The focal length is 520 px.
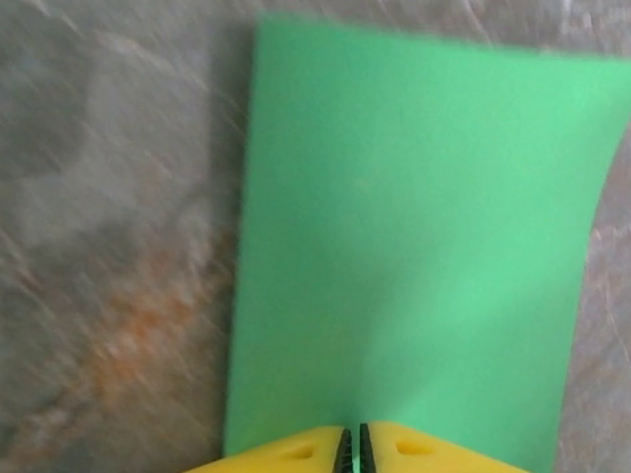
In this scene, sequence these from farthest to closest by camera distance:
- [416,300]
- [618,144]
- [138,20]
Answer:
[618,144] → [416,300] → [138,20]

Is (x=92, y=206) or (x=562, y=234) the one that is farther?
(x=562, y=234)

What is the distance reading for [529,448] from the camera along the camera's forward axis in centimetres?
13.1

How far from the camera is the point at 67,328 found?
0.06 meters

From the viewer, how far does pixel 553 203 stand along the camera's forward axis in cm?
11.5

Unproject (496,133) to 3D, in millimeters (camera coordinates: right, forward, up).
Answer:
(35, 100, 20)

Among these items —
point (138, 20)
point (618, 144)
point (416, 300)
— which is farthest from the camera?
point (618, 144)

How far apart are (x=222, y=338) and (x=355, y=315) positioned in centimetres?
2.4

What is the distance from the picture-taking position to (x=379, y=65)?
0.08 metres

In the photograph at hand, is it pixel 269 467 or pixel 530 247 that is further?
pixel 530 247

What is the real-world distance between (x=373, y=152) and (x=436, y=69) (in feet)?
0.06

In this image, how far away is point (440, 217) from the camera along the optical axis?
96 mm

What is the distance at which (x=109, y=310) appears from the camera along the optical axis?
6.5 centimetres

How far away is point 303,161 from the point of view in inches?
2.98

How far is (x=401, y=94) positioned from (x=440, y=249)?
3.0cm

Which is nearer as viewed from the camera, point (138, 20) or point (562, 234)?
point (138, 20)

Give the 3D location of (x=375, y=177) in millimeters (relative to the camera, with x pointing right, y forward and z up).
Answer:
(10, 85, 10)

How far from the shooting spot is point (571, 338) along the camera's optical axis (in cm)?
13.1

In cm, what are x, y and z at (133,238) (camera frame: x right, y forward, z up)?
(-2.2, 6.5, 0.0)

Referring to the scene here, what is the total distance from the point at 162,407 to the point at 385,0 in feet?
0.22

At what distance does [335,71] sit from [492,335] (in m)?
0.07

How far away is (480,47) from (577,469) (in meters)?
0.13

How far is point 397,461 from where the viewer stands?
0.07 meters
